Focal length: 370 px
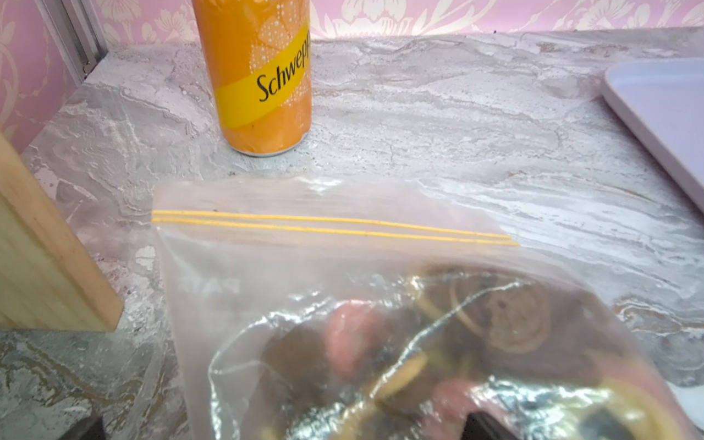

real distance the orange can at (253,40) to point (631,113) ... 24.6 cm
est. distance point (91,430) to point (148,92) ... 29.2 cm
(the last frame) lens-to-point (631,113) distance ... 27.6 cm
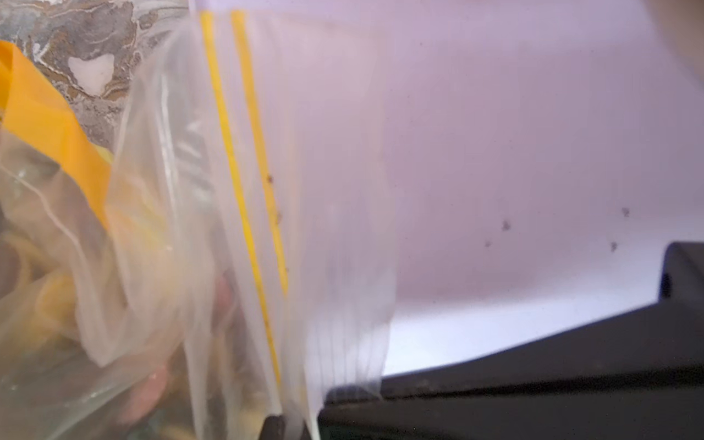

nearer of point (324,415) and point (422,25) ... point (324,415)
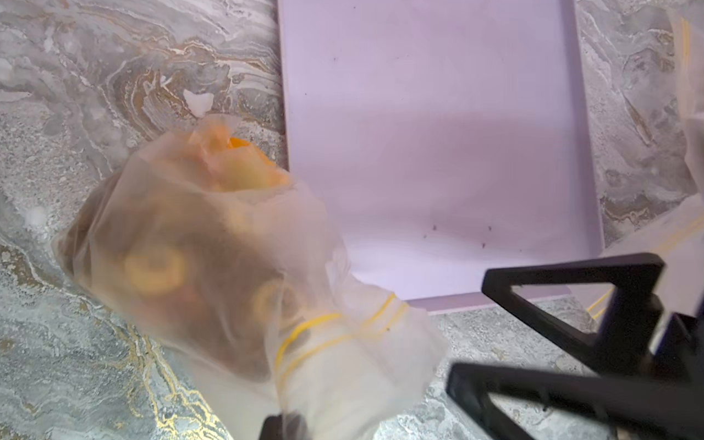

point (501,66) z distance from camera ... 34.7 cm
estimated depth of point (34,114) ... 20.6 cm
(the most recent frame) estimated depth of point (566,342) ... 23.4 cm
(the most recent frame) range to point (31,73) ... 20.7 cm
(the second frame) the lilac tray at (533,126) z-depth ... 17.6 cm
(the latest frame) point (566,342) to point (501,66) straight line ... 22.0 cm
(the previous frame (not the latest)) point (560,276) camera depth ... 17.6 cm
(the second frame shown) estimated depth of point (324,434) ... 9.4 cm
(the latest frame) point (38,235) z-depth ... 20.2 cm
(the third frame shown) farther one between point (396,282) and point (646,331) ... point (396,282)
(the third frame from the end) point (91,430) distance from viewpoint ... 7.9 cm
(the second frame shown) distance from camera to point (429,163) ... 16.9 cm
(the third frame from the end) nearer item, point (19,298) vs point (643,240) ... point (19,298)
